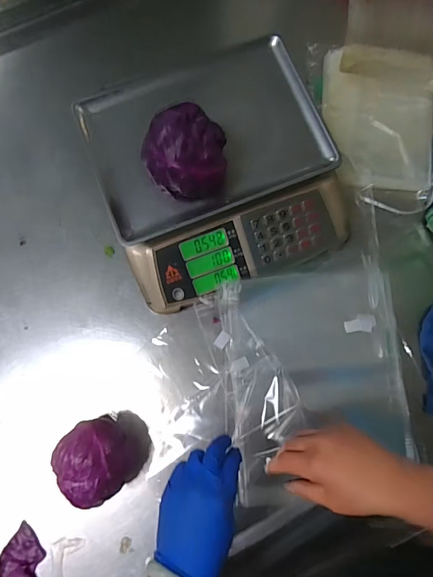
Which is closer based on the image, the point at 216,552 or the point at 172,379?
the point at 216,552

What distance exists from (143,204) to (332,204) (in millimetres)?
283

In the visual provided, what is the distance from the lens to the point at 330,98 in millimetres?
663

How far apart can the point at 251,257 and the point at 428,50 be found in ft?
1.583

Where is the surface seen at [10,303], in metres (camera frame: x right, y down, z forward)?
(-0.337, 0.025, 0.623)

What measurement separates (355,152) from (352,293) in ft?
0.827

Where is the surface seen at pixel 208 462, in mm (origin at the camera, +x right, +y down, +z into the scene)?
(-8, 182, 396)

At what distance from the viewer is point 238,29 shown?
3.717ft

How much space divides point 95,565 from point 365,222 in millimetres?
664

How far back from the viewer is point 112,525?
0.555 m

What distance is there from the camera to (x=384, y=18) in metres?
0.670

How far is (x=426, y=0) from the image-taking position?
665 millimetres

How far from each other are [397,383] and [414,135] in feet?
1.352

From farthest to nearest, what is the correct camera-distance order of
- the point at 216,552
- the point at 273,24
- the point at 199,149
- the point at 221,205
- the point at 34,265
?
the point at 273,24
the point at 34,265
the point at 221,205
the point at 199,149
the point at 216,552

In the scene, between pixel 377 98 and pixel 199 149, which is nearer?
pixel 199 149

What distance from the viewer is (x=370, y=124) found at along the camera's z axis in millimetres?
659

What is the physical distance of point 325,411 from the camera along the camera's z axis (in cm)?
58.0

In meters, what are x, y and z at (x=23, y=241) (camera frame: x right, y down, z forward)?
(-0.323, -0.079, 0.636)

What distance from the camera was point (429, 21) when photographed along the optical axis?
26.45 inches

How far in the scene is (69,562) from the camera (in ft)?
1.783

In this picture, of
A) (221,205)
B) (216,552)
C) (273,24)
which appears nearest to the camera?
(216,552)

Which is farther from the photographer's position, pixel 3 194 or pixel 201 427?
pixel 3 194

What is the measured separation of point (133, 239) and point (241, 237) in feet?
0.523
